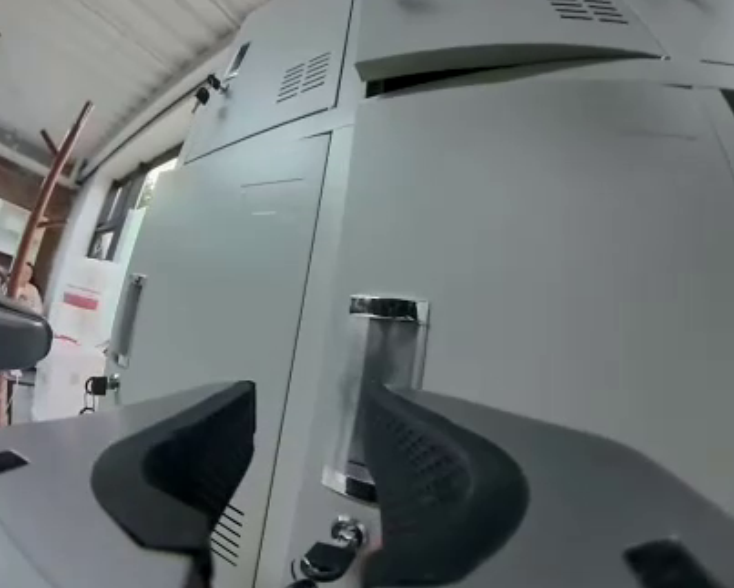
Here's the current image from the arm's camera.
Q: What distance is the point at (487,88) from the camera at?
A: 0.165m.
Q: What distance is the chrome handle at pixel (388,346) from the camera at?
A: 0.152m.
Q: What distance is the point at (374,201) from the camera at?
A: 0.180m.
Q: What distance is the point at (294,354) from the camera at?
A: 0.182m.
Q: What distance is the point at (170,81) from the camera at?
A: 1.471m.
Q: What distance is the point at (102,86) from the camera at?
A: 1.335m.
